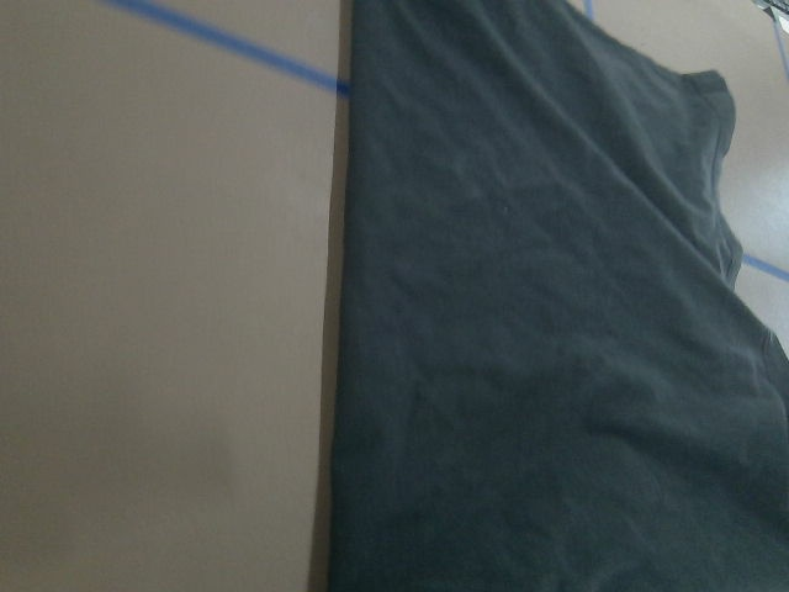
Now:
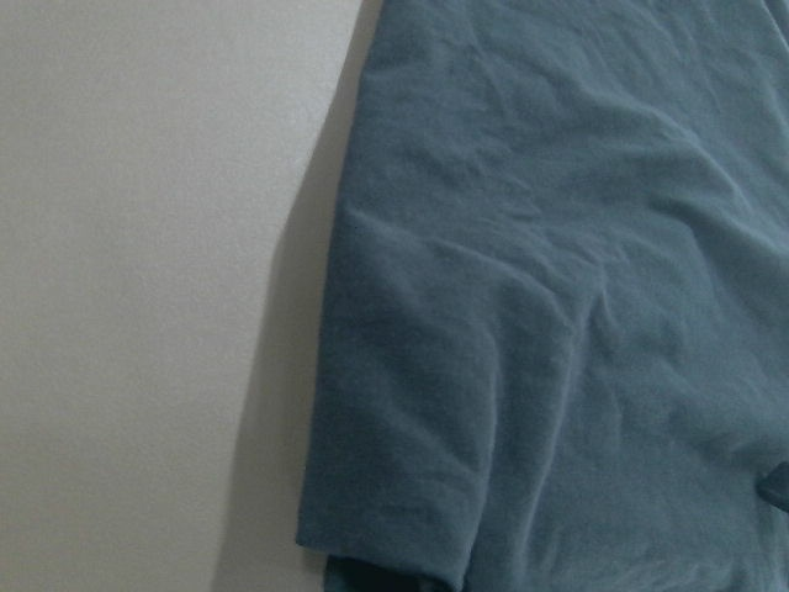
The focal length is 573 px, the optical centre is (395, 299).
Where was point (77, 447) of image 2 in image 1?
out of view
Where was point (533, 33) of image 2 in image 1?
[460, 338]
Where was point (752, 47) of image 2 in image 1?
[644, 234]
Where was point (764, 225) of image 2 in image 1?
[687, 399]
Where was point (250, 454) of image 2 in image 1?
out of view
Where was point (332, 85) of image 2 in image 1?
[315, 485]
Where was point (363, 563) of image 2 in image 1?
out of view
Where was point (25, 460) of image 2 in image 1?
out of view
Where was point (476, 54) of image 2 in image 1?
[420, 388]
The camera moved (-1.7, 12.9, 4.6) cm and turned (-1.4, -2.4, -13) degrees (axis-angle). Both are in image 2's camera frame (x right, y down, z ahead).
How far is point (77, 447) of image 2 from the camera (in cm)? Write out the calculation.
Same point in image 1: out of view, so can't triangulate
Depth ≈ 13.4 cm
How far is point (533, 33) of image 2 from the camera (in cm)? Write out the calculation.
Same point in image 1: (460, 338)
Lens distortion: small
Without the rotation = (460, 338) rotated by (1.4, 2.4, 13) degrees = (475, 341)
Disparity in y = 341 − 33 = 308 px
Pixels from centre = 341 − 299 = 42 px
Depth = (focal length × move down − pixels from centre × move ahead) / disparity = (573 × 12.9 − 42 × 4.6) / 308 = (7391.7 − 193.2) / 308 = 7198.5 / 308 = 23.4 cm
